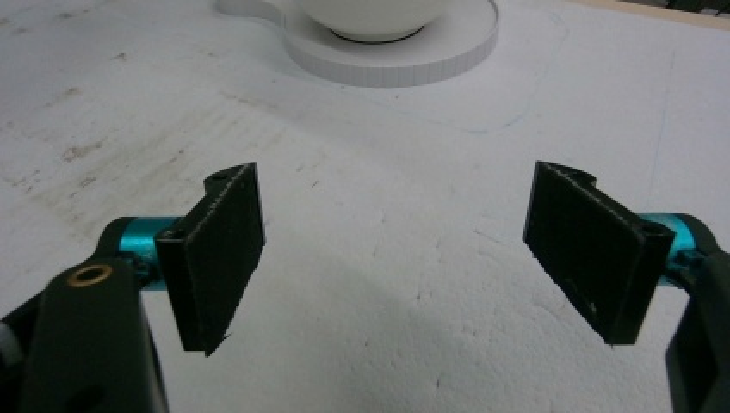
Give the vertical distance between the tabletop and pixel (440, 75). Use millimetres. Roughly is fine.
0 mm.

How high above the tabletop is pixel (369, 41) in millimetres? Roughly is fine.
16 mm.

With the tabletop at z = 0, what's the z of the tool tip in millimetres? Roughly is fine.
49 mm.

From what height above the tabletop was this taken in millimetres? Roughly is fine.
139 mm.

